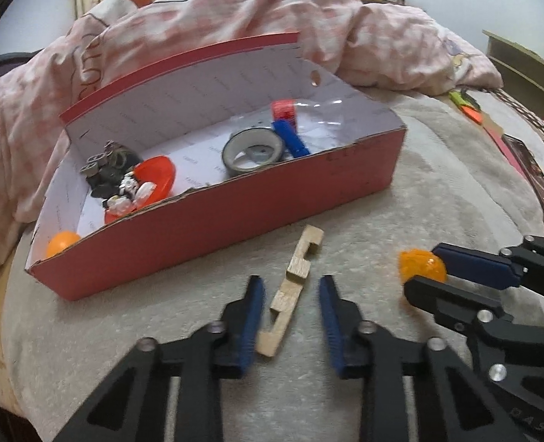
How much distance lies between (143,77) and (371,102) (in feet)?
0.688

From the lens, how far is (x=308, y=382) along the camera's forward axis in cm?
9.3

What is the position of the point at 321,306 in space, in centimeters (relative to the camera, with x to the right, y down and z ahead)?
(2.4, 4.2, 11.0)

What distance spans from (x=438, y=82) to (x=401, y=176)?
1.009 feet

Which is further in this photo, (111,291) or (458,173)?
(458,173)

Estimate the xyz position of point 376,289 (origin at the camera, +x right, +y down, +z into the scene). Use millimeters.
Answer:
(58, 39, 119)

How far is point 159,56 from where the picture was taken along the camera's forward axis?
185 millimetres

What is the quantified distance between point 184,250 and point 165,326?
0.154 feet

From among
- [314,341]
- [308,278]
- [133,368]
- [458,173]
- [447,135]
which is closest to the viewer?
[133,368]

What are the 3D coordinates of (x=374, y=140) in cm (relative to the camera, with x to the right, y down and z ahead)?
(6.0, -4.8, 12.4)

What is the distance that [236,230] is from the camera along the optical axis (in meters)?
0.137

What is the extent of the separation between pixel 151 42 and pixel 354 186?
0.249m

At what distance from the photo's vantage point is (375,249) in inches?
5.30

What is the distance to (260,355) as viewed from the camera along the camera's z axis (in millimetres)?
104

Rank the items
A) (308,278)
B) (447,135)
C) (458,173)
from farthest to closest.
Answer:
(447,135)
(458,173)
(308,278)

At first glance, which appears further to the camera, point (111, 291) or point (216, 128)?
point (216, 128)

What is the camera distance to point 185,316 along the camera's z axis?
0.394 ft

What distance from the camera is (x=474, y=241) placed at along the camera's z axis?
125 mm

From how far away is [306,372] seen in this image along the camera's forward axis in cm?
9.7

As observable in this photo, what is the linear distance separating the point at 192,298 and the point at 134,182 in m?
0.096

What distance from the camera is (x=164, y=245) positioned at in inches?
4.87

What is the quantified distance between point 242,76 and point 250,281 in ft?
0.686

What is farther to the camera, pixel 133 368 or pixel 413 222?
pixel 413 222
